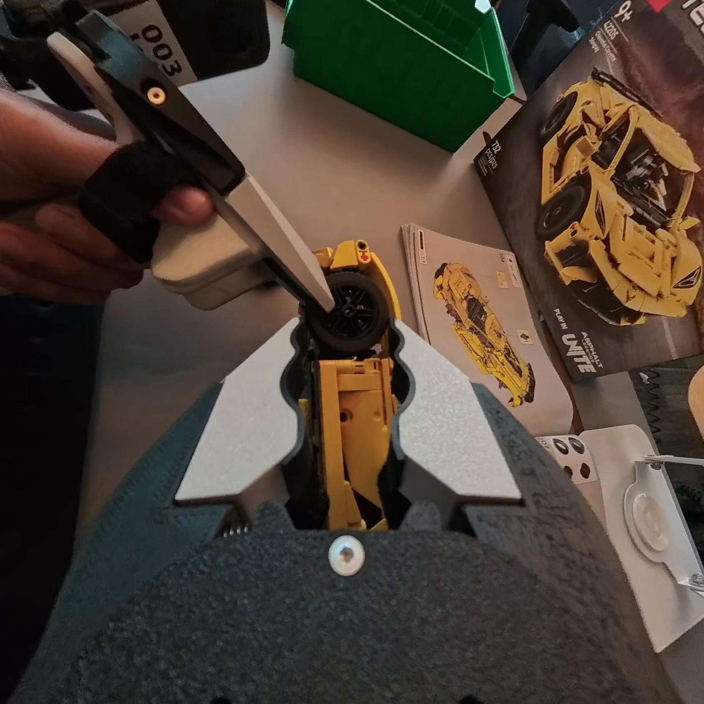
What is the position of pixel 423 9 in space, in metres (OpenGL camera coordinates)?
(0.110, 0.530, -0.458)

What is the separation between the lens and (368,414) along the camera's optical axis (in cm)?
14.2

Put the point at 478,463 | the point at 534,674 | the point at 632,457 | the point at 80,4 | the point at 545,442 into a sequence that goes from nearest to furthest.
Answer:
the point at 534,674 → the point at 478,463 → the point at 80,4 → the point at 545,442 → the point at 632,457

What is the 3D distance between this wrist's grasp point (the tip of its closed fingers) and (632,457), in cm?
48.2

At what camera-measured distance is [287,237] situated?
13.0cm

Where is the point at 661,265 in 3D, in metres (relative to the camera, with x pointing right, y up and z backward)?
(0.330, 0.092, -0.315)

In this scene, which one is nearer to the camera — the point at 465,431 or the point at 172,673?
the point at 172,673

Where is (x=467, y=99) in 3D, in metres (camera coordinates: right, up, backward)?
(0.155, 0.339, -0.396)

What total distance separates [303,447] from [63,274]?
14.3cm

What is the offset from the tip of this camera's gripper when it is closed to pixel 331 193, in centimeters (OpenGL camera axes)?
(-2.3, 17.1, -19.3)

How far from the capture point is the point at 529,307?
424mm

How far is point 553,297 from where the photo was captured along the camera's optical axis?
0.408 meters

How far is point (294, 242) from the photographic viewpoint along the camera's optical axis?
0.133m

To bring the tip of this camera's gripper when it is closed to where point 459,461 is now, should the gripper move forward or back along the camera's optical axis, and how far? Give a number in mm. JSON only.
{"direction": "back", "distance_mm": 83}

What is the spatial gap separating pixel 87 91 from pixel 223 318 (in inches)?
5.90

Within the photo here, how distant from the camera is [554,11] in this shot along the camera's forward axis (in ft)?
2.037

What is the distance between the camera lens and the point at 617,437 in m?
0.402

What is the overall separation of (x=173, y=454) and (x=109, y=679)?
0.129 feet

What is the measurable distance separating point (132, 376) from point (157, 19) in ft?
0.660

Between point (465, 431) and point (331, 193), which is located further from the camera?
point (331, 193)

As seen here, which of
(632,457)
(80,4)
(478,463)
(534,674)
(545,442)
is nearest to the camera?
(534,674)

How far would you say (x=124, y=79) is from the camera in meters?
0.105

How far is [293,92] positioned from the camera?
0.375 metres

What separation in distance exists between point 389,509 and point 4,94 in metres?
0.212

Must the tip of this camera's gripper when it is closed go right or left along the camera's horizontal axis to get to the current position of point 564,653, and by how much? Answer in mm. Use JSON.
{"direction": "right", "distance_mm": 29}

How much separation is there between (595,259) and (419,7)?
1.544ft

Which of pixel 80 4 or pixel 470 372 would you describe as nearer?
pixel 80 4
